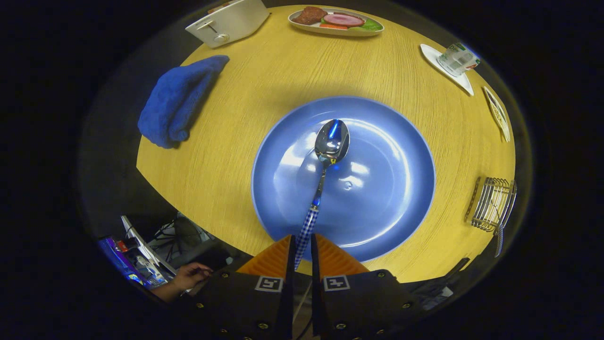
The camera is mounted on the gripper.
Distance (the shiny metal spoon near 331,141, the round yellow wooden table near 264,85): 144 mm
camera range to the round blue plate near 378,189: 163 mm
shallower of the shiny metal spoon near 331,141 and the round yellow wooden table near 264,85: the shiny metal spoon
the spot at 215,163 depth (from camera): 194 mm
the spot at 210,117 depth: 194 mm
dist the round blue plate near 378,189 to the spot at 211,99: 294 mm
